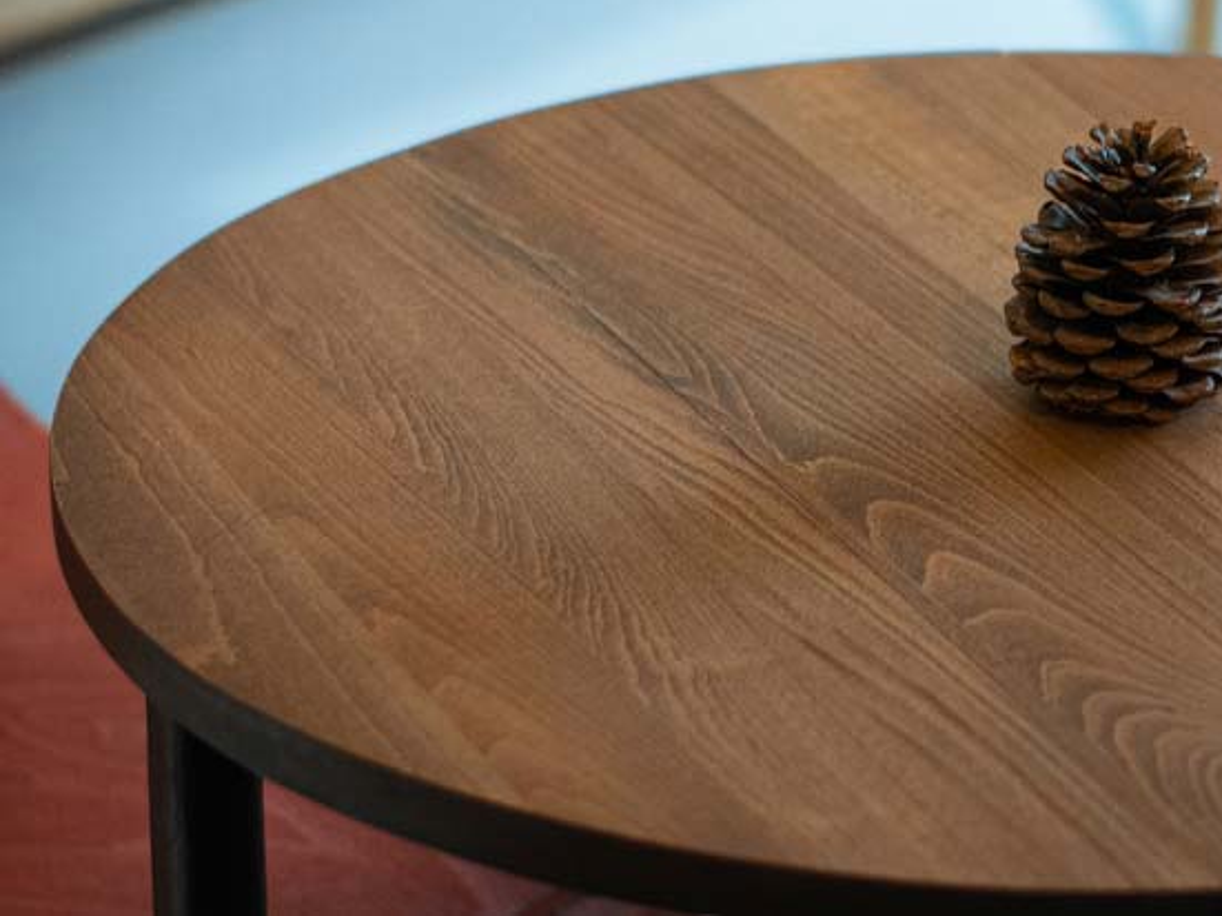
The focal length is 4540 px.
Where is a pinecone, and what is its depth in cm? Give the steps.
Location: (1127, 280)
Opposite edges: (1116, 418), (1143, 123)
Span in the image = sqrt((1143 - 1116)^2 + (418 - 123)^2) = 296 px
Real span ≈ 10.0 cm
Depth = focal length * real span / span in the image = 4540 * 10.0 / 296 = 153.4 cm
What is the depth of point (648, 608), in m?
1.460
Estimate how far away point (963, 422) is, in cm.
154.1
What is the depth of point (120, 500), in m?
1.491
